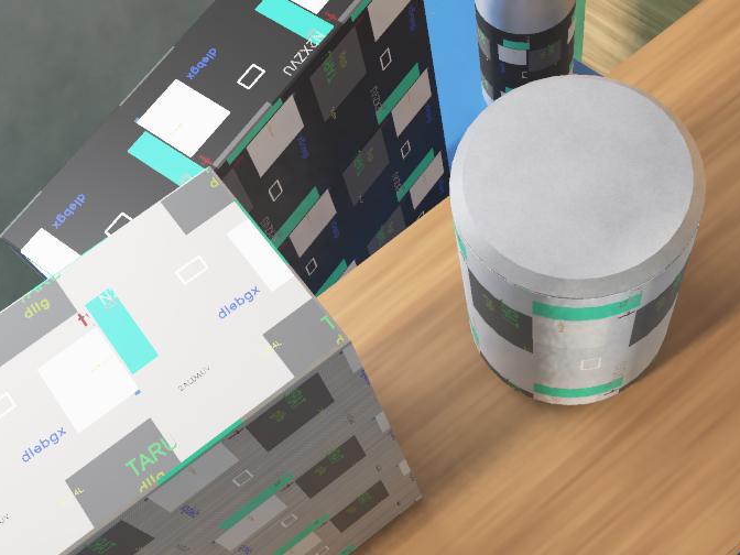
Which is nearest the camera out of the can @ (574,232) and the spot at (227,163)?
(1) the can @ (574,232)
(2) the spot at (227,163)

1

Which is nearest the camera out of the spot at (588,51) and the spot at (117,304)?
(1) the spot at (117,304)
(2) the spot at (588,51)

1

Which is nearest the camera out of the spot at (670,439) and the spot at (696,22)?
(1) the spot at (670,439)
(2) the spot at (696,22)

1

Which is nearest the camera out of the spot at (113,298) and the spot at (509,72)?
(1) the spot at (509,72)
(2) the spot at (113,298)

2

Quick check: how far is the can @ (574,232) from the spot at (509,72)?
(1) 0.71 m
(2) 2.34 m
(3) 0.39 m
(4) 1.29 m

3

